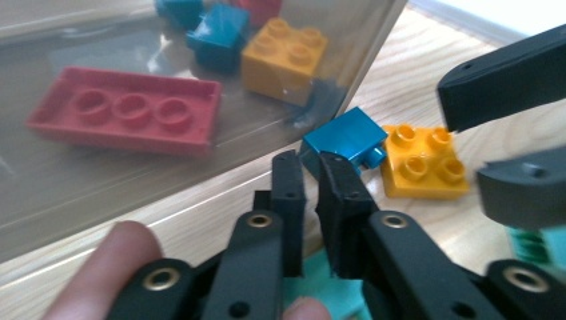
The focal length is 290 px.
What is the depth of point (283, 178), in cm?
7.4
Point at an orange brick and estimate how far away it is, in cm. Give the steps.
Location: (423, 170)
Edges: (386, 161), (458, 161)
Apparent size = 458 - 386 = 72 px
Physical size ≈ 3.0 cm
Distance from the camera = focal length × physical size / apparent size = 290 × 3.0 / 72 = 12.1 cm
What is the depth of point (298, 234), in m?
0.066
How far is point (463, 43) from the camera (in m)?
0.190
